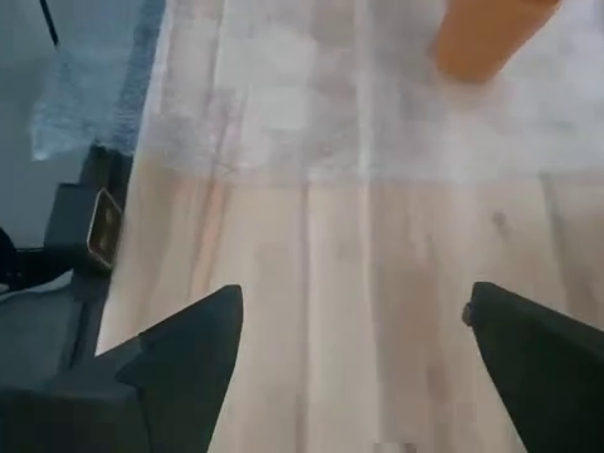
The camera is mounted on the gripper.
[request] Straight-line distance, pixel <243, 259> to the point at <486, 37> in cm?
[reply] Around 29.4 cm.
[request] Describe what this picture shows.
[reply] A wooden surface partly covered by a translucent sheet, with an orange object near the top right, dark gripper fingers at the bottom corners and a dark device at the left.
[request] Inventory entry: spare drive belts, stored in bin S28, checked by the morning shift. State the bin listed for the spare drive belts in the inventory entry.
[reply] The spare drive belts are stored in bin S28.
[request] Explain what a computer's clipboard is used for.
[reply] It temporarily holds copied or cut data so it can be pasted elsewhere.
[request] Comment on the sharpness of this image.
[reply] Blurry and soft.
